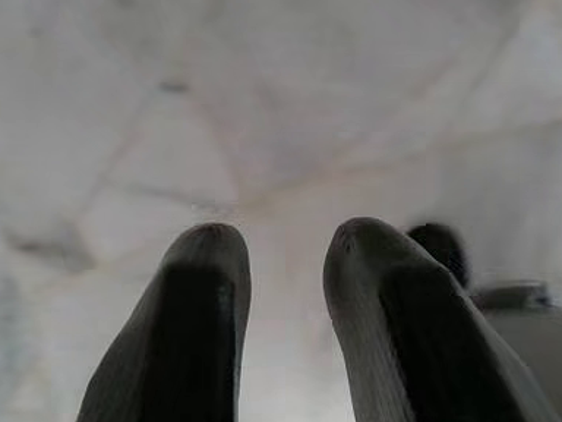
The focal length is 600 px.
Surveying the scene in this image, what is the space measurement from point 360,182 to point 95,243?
0.329 meters

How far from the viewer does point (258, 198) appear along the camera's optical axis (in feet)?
2.257

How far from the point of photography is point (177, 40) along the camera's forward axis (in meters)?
0.722

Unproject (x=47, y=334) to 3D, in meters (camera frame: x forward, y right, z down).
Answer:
(0.737, -0.296, 0.157)

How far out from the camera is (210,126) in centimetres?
70.0

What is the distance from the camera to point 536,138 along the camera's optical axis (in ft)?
2.177

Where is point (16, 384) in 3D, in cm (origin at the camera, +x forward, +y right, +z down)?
(75.6, -34.5, 22.7)

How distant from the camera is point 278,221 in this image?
0.685 meters

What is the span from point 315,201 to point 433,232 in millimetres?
135

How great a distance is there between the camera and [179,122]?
70.8 cm

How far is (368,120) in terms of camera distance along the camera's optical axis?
0.681 meters

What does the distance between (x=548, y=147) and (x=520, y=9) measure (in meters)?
0.156

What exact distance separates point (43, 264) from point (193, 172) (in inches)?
9.25

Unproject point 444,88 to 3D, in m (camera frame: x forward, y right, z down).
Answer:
(0.674, 0.181, -0.137)

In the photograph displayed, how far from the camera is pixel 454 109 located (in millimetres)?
672

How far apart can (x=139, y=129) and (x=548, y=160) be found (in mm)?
469

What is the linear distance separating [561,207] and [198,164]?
1.330ft

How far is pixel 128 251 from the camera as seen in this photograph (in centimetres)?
71.0
